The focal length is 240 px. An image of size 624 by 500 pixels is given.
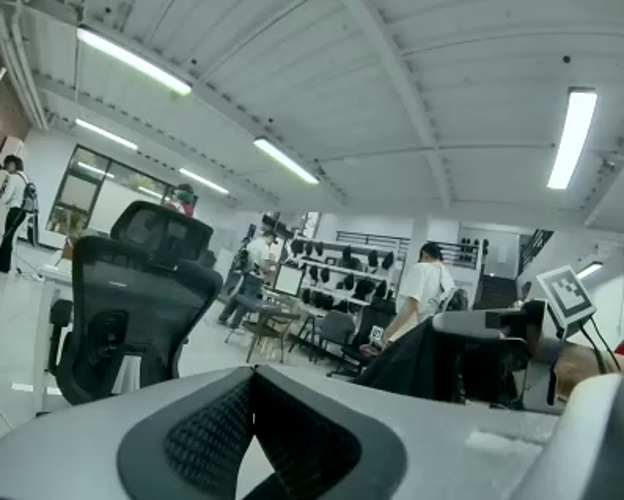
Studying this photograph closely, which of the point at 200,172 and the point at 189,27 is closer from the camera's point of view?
the point at 189,27

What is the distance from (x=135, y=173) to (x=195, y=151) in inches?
55.81

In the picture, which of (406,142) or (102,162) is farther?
(102,162)

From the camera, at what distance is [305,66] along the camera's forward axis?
194.5 cm

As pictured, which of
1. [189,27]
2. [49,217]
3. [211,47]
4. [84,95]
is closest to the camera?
[189,27]

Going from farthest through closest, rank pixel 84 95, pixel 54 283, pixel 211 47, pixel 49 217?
1. pixel 49 217
2. pixel 84 95
3. pixel 211 47
4. pixel 54 283

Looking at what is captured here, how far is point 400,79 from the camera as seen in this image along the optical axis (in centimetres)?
169.0

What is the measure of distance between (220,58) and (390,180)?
2.936m

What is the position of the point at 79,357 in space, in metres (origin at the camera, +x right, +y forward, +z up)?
(-0.794, 0.549, -0.400)

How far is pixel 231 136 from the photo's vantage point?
11.417ft

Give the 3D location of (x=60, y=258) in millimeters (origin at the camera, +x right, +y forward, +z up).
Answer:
(-1274, 806, -52)

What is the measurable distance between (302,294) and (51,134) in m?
6.180

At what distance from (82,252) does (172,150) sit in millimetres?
4380

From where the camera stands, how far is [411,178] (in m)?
3.535

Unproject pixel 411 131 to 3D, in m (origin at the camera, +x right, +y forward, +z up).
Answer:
(1.159, 2.544, 1.314)

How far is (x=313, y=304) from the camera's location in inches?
166.08

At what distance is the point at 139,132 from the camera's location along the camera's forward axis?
3.311 meters

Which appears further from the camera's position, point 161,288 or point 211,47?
point 211,47

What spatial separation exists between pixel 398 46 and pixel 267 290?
3.461 meters

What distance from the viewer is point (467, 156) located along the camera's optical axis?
264.6 cm

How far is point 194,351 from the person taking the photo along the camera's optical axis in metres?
2.251

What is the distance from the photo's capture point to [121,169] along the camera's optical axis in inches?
149.18

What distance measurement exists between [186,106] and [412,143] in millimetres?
3075
